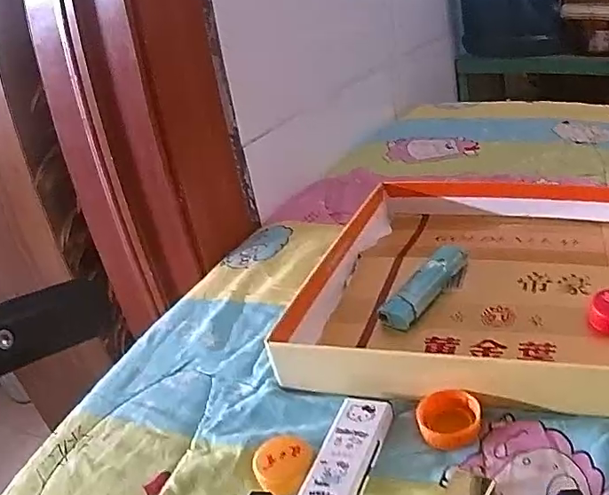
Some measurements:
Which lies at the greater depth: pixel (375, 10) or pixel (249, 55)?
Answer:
Pixel (375, 10)
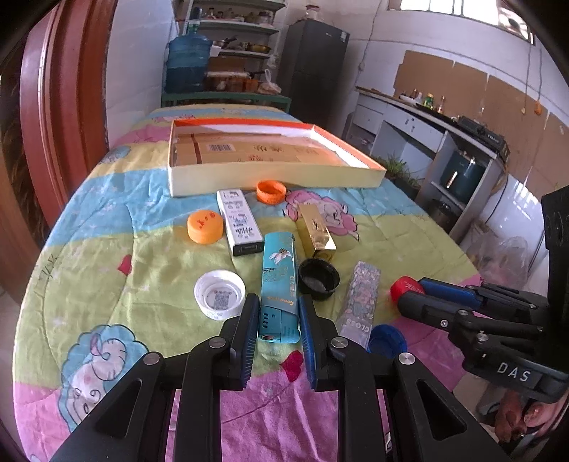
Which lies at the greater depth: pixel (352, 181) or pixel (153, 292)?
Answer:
Pixel (352, 181)
